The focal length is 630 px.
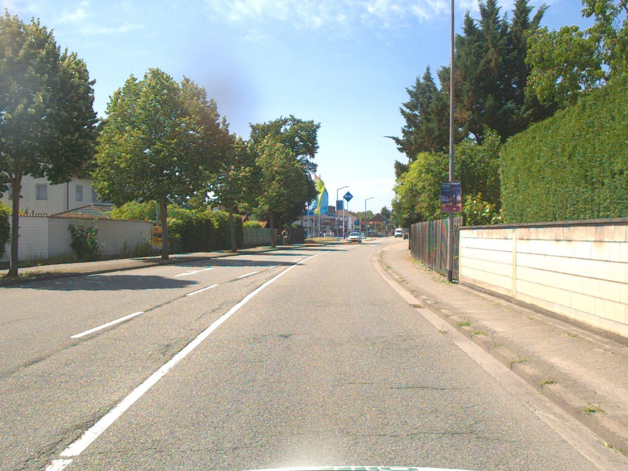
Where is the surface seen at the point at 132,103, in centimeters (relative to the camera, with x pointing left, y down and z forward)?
(841, -584, 2959)

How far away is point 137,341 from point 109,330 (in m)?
1.17

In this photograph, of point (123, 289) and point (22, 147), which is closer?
point (123, 289)

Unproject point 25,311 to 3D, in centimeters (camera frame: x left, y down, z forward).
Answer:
(533, 134, 1190)

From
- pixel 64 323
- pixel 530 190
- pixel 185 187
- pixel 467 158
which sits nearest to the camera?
pixel 64 323

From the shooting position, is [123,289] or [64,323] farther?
[123,289]

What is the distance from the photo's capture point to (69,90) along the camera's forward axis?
59.6 feet

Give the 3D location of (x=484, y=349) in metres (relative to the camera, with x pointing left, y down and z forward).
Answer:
(-2.31, 1.47, 8.50)

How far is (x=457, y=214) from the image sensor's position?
65.6ft

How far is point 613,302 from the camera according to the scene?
8.37 metres

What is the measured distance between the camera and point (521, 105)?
36963 mm

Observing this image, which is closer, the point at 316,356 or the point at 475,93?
the point at 316,356

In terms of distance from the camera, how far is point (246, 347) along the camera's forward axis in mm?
8374

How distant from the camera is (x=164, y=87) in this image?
29677mm

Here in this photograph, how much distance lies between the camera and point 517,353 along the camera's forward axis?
765cm

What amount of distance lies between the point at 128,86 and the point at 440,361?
26007 millimetres

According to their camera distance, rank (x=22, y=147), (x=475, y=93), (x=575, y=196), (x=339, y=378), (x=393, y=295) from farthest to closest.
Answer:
(x=475, y=93), (x=22, y=147), (x=393, y=295), (x=575, y=196), (x=339, y=378)

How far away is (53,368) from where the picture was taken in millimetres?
7154

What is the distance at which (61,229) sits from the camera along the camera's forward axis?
28257 mm

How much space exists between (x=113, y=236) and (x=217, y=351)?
26.5 meters

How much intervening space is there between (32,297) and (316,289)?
22.7ft

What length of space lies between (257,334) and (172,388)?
3336mm

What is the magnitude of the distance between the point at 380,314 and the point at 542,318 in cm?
295
